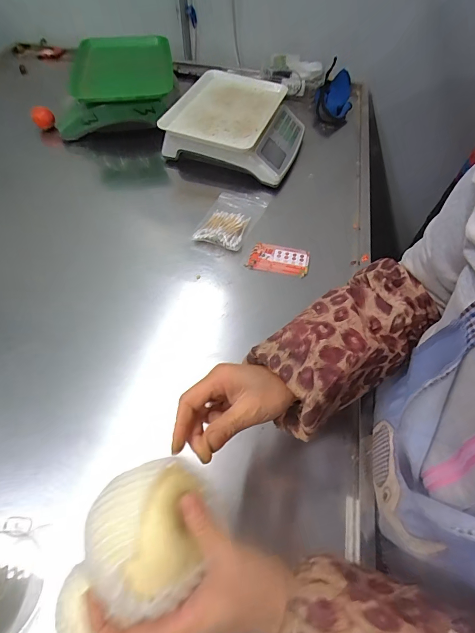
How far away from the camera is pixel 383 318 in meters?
0.355

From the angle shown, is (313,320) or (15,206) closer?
(313,320)

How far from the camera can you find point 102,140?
0.789 m

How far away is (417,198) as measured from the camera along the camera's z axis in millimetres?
1146

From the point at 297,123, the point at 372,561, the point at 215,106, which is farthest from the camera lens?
the point at 297,123

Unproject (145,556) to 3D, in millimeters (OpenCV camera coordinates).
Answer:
(-56, 148, 216)

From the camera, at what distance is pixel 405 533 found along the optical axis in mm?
343

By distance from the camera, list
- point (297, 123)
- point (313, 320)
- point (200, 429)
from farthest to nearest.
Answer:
1. point (297, 123)
2. point (313, 320)
3. point (200, 429)

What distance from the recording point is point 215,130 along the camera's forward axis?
70.9 cm

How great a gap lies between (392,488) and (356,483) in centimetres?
9.6

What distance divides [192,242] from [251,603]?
545mm

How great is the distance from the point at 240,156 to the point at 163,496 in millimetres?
654

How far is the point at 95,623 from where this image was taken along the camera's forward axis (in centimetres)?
22.7

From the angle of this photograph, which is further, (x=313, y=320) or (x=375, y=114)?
(x=375, y=114)

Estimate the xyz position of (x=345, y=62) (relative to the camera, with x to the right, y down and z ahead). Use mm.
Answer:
(289, -680, 900)

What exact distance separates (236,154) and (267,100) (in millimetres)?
210

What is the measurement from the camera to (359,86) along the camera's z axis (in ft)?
3.135

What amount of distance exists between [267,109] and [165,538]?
82.3 centimetres

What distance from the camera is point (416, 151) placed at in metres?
1.034

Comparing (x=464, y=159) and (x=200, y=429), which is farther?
(x=464, y=159)

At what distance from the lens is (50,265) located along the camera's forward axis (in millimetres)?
895

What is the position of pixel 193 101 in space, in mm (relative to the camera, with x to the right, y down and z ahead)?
(-96, -476, 747)

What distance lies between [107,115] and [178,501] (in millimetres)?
817
